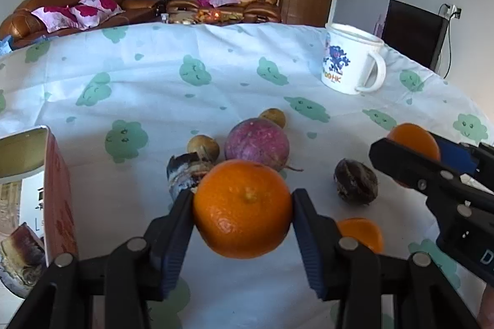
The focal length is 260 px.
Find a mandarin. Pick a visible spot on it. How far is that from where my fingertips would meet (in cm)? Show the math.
Where the fingertips would meet: pixel (242, 197), depth ≈ 13.1 cm
Mandarin: pixel (241, 208), depth ≈ 9.8 cm
Ahead = object depth − fingertip depth = 9.8 − 13.1 = -3.3 cm
Right of the fingertips ≈ 0.0 cm
Down from the fingertips ≈ -0.4 cm
Straight-line distance = √(ahead² + right² + down²) = √((-3.3)² + 0.0² + (-0.4)²) = 3.3 cm
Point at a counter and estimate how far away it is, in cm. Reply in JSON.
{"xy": [208, 46], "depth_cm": 37.9}
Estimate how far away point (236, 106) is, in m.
0.30
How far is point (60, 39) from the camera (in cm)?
30.4
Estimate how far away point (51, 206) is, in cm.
11.4
